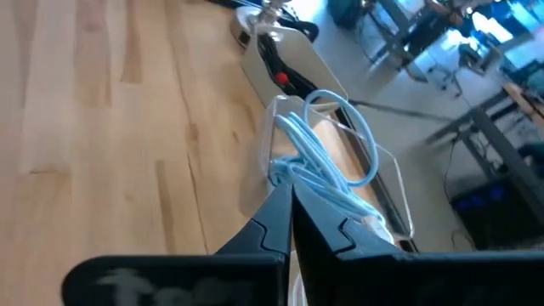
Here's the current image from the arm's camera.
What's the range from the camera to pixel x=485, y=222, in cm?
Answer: Around 222.6 cm.
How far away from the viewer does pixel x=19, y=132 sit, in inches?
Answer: Around 11.4 in.
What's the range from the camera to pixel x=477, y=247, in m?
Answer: Around 2.254 m.
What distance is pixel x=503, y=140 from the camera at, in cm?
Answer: Around 237.6 cm.
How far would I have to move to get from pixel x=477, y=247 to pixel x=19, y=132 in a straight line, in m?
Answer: Around 2.897 m.
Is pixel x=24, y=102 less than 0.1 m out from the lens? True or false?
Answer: False.
